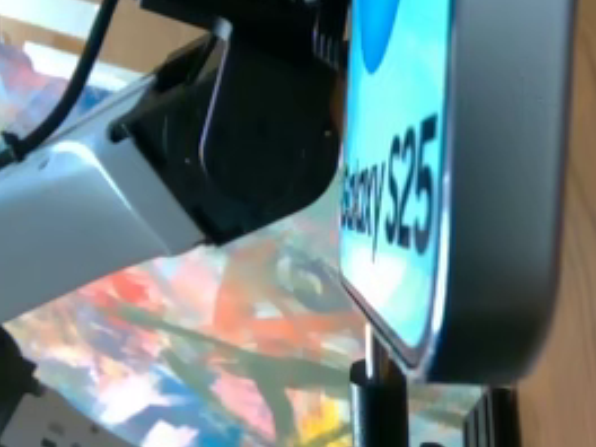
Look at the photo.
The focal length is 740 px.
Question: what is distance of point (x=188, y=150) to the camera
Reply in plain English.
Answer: Roughly 0.258 m.

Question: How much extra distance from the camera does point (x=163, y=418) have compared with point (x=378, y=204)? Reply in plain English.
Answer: 1.309 m behind.

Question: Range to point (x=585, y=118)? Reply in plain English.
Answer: That's 0.623 m.

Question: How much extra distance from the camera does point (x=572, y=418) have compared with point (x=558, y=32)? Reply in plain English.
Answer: The gap is 0.452 m.

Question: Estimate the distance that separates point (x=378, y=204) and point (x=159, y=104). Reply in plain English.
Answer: It comes to 0.203 m.

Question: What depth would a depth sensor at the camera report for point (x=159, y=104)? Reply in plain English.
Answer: It's roughly 0.259 m from the lens.

